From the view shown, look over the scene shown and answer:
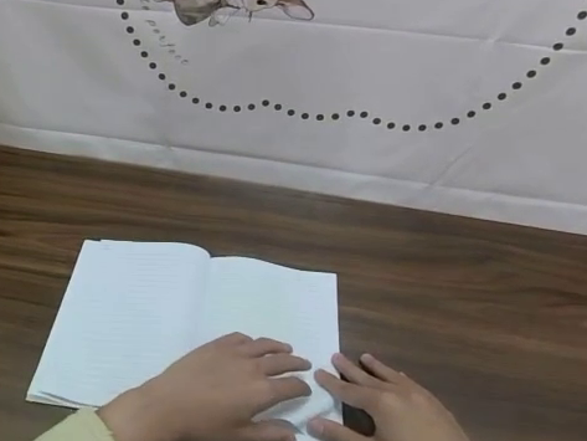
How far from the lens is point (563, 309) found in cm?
70.4

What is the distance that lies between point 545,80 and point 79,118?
0.539m

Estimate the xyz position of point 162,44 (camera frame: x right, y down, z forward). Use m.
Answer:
(-0.149, -0.224, 0.647)

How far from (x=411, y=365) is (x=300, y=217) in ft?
0.728

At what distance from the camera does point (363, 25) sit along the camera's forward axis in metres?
0.643

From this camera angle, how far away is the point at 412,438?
0.489m

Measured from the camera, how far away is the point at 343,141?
74.2cm

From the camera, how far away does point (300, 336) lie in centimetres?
61.3

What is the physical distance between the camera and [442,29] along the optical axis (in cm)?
64.5

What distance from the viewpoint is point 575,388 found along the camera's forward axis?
64.0 cm

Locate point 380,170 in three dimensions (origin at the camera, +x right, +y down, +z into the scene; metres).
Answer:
(0.105, -0.070, 0.762)

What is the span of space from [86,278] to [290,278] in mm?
222

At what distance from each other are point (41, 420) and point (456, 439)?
0.342 m

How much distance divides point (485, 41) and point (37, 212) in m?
0.543

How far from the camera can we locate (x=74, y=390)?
521mm

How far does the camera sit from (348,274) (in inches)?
26.77

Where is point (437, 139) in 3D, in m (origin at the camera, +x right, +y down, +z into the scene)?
(0.165, -0.107, 0.732)
